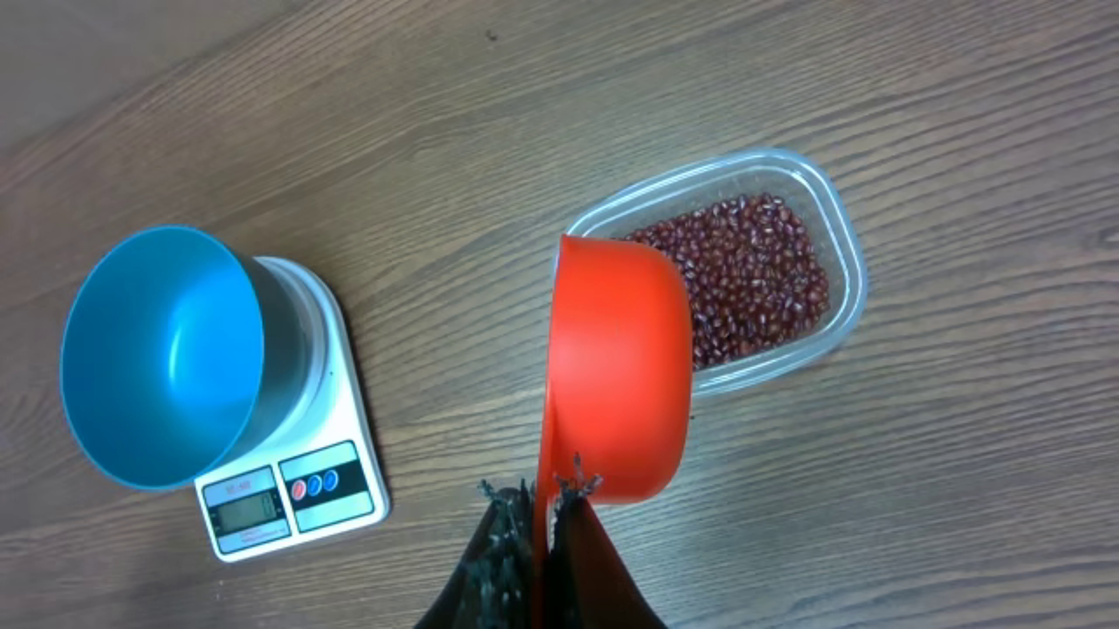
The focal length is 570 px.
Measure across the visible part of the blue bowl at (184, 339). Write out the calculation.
True span ~ 16.7 cm
Edges: (64, 408), (285, 294)
Span in the image = sqrt((285 - 64)**2 + (408 - 294)**2) = 249 px
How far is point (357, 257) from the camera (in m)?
0.44
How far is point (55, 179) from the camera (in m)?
0.55
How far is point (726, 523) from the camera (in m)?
0.35
